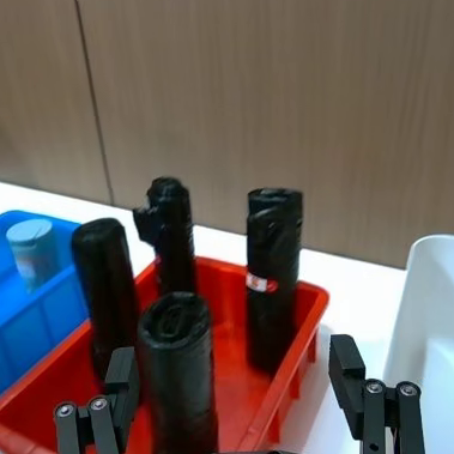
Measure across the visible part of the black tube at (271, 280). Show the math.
Real size ≈ 4.1 cm
Endpoints: (247, 279), (296, 282)
Apparent size = sqrt((296 - 247)^2 + (282 - 279)^2) = 49 px
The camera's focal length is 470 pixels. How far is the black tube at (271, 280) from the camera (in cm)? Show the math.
Depth = focal length * real size / apparent size = 470 * 4.1 / 49 = 39.3 cm
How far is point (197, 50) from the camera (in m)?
0.564
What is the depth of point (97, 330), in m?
0.363
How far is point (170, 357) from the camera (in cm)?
23.7
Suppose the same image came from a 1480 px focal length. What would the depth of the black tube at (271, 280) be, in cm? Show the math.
Depth = focal length * real size / apparent size = 1480 * 4.1 / 49 = 123.8 cm
